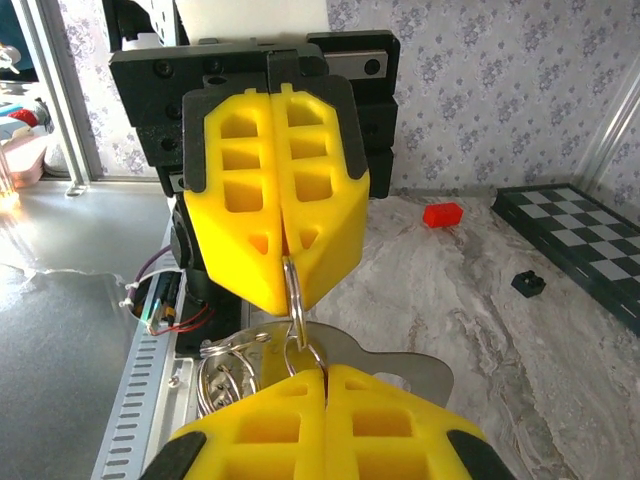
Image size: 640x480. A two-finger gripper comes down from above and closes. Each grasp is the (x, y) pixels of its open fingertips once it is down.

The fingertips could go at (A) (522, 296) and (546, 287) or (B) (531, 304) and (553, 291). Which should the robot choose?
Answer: A

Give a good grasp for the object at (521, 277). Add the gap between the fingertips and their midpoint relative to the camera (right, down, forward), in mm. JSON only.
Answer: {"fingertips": [[506, 276], [548, 296]], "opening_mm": 62, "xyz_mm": [301, 67, 569]}

